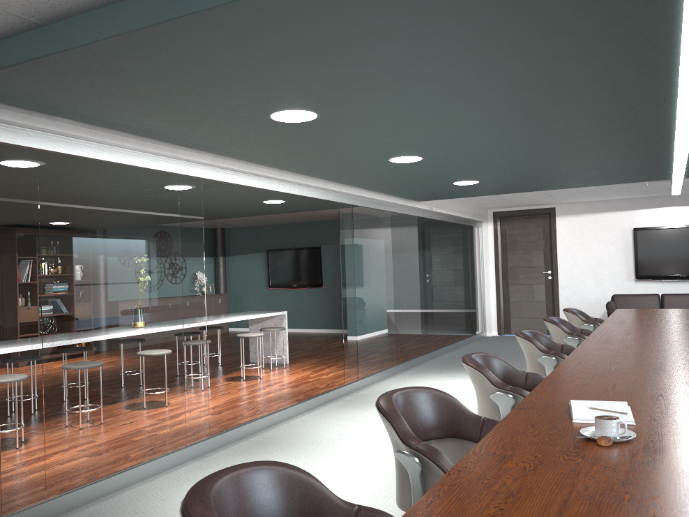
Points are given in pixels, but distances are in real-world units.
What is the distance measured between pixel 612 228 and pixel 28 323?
9001 mm

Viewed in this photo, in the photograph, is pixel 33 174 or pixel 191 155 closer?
pixel 33 174

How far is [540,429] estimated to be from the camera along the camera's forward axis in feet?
6.09

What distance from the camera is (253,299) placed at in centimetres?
1310

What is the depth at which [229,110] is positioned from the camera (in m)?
3.13

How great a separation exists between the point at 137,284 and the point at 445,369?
4.52 meters

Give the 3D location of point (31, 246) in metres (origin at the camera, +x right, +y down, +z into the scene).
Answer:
(-1.57, -0.06, 3.10)

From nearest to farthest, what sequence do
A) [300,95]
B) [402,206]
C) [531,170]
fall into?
[300,95] < [531,170] < [402,206]

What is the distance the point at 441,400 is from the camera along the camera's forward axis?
2292mm

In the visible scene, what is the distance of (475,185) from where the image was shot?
6312 millimetres

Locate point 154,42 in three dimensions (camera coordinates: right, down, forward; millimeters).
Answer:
(-674, -764, 2191)

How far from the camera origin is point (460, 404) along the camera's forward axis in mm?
2282

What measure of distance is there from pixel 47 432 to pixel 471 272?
785cm

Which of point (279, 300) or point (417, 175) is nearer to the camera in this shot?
point (417, 175)

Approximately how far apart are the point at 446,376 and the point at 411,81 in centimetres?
468

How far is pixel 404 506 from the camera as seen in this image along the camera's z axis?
203 centimetres

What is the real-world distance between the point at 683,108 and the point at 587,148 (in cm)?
114

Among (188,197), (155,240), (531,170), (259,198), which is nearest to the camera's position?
(155,240)

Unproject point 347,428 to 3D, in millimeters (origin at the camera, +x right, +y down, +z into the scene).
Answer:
(24, 1300, 4743)

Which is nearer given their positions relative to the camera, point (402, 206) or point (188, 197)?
point (188, 197)

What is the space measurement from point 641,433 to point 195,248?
3110mm

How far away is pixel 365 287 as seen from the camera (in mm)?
6509

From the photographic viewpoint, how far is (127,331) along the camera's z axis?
3632 millimetres
